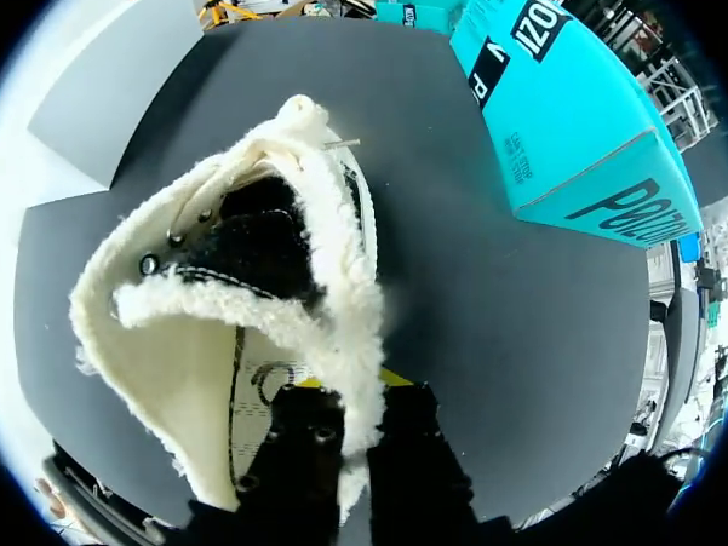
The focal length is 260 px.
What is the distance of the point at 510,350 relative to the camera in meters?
0.177

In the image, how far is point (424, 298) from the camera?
17.5cm

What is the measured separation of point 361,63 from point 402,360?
11.53 inches

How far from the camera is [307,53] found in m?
0.204

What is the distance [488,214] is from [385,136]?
0.359ft

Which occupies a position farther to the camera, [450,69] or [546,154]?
[450,69]

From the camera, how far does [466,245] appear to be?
18.6 centimetres

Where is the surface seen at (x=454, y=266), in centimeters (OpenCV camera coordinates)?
(6.8, -0.4, 18.2)

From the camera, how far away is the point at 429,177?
19.2 centimetres

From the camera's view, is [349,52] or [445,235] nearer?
[445,235]

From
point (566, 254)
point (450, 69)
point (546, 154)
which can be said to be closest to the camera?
point (546, 154)

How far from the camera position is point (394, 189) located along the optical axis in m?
0.186

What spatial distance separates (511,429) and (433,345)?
0.399 feet

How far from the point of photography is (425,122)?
20.2 cm

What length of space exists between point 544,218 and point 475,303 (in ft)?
0.358

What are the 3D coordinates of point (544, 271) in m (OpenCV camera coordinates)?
(0.167, -0.001, 0.193)

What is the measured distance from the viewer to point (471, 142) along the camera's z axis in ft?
0.673

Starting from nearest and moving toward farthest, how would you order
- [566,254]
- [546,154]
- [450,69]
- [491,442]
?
[546,154] → [491,442] → [566,254] → [450,69]

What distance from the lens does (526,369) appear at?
0.176m

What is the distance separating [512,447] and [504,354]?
10.1 cm

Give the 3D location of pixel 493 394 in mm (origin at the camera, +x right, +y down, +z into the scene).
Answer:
(105, 98, 170)

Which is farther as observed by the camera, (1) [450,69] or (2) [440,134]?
(1) [450,69]

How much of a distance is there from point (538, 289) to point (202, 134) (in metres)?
0.336
